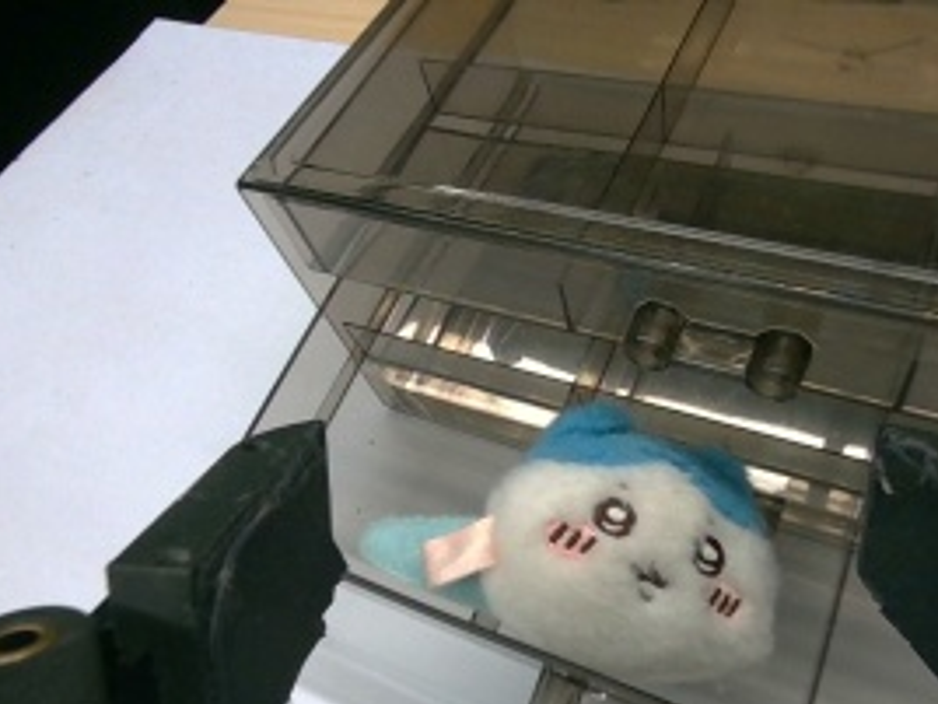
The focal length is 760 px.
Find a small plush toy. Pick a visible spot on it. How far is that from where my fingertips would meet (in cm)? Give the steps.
Where the fingertips would meet: pixel (590, 464), depth ~ 11.2 cm
Small plush toy: pixel (617, 562), depth ~ 14.9 cm
Ahead = object depth - fingertip depth = 14.9 - 11.2 = 3.7 cm
Right of the fingertips ~ 0.8 cm
Down from the fingertips ~ 2.1 cm
Distance = sqrt(ahead**2 + right**2 + down**2) = sqrt(3.7**2 + 0.8**2 + 2.1**2) = 4.3 cm
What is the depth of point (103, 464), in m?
0.281
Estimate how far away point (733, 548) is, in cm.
15.7
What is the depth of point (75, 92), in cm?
48.5
